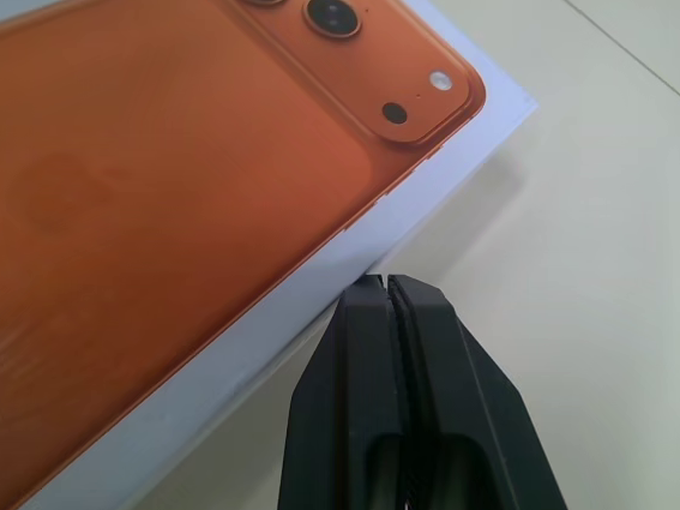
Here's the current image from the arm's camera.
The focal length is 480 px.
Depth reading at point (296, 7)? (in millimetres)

About 123 mm

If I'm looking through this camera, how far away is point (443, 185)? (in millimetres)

About 112 mm

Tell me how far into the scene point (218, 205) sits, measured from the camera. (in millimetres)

About 95 mm

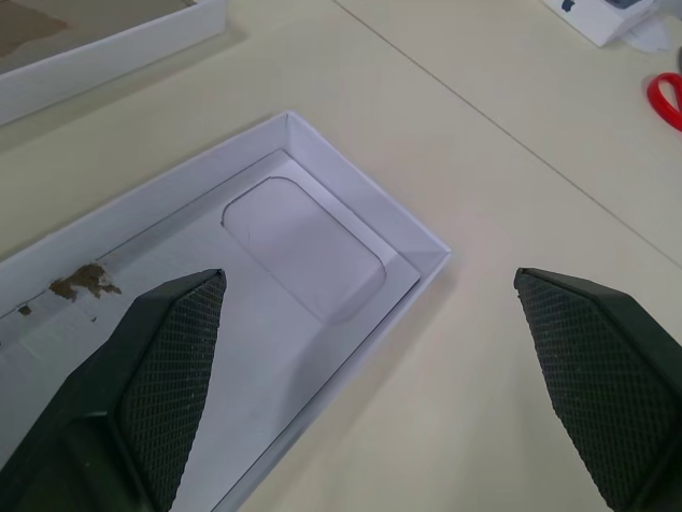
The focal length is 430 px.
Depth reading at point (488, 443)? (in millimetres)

About 167 mm

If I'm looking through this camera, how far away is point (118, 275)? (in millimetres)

About 163 mm

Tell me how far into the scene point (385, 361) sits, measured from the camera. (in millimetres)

About 176 mm

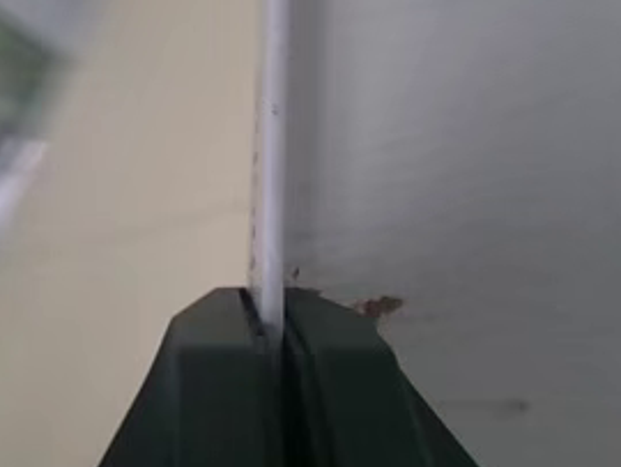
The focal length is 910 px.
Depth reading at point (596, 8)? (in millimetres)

About 120 mm

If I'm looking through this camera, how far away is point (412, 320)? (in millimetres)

About 105 mm

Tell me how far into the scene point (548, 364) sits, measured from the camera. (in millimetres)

About 109 mm

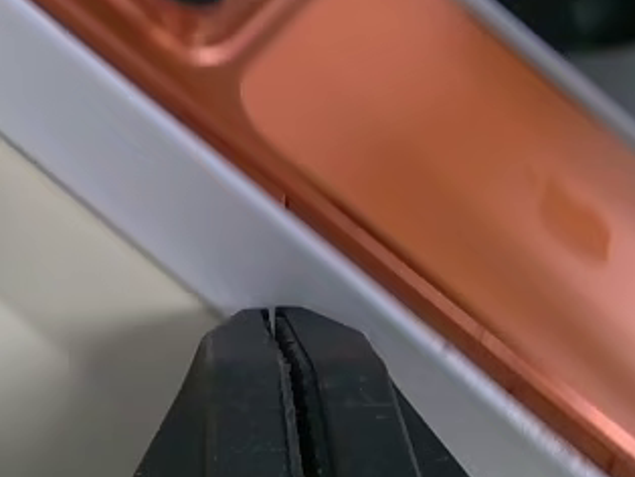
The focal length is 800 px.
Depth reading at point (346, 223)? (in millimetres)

About 102 mm

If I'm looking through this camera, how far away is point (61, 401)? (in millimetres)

About 86 mm

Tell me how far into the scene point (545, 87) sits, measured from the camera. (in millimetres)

About 159 mm

